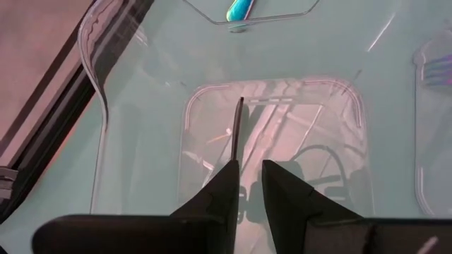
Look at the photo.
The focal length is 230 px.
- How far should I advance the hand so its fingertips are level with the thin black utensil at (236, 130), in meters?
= 0.082
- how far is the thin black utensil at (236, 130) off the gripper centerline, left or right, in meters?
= 0.003 to the left
